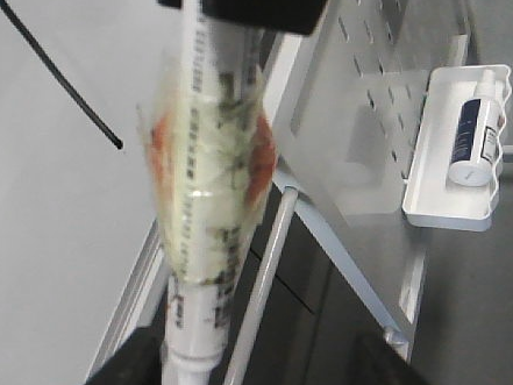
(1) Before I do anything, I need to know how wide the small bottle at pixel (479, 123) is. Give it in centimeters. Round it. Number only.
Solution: 4
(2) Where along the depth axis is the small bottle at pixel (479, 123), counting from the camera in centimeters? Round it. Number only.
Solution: 58
